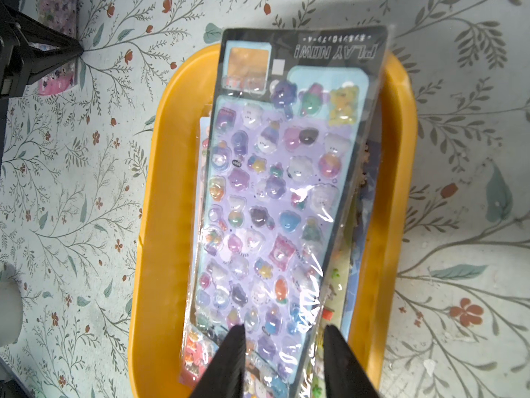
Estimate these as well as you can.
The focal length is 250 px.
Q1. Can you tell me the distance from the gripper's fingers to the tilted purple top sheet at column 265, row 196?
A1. roughly 2.8in

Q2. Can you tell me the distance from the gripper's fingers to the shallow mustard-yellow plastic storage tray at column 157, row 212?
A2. roughly 5.1in

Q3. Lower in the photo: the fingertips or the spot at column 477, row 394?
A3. the spot at column 477, row 394

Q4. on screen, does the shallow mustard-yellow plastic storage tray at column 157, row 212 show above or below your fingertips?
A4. above

